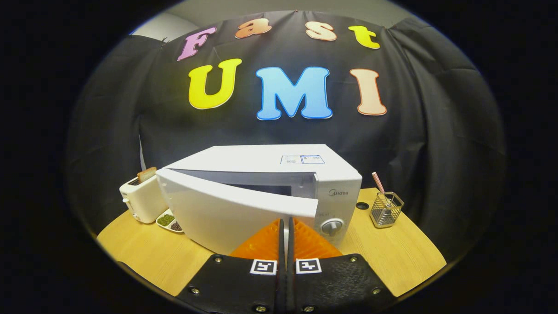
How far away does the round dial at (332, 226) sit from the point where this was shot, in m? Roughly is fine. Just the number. 0.23
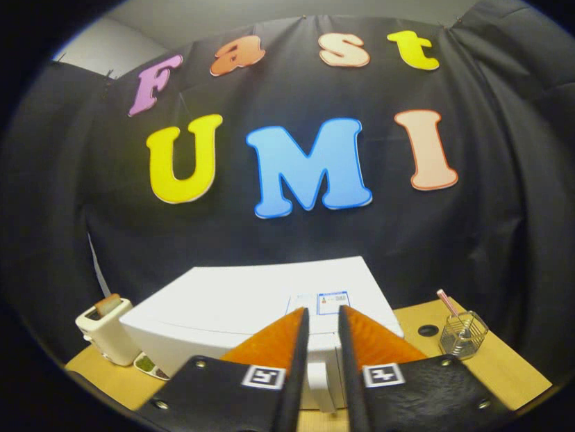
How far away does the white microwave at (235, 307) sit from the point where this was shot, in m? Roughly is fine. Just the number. 0.30
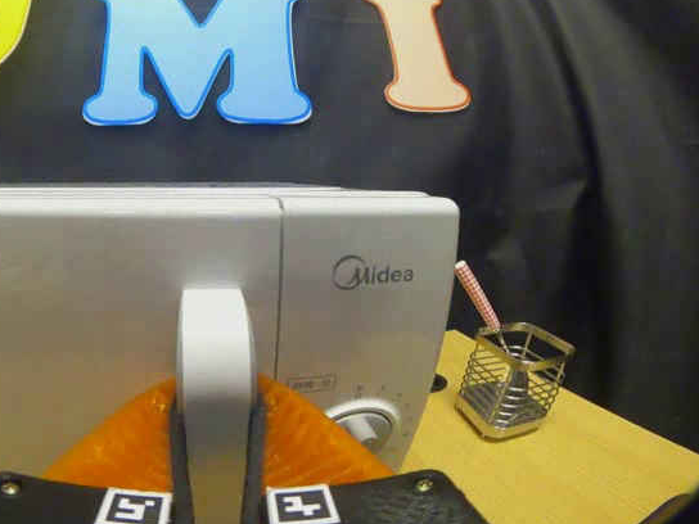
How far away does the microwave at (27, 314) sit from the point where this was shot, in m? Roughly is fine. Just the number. 0.11
